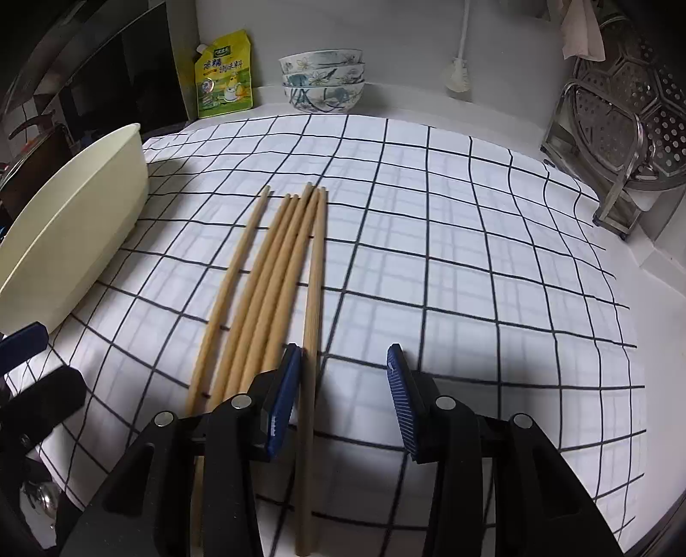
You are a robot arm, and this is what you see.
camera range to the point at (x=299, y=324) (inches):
5.5
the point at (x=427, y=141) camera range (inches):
9.4
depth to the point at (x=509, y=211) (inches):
7.9
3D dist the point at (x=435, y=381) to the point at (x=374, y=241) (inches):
3.9
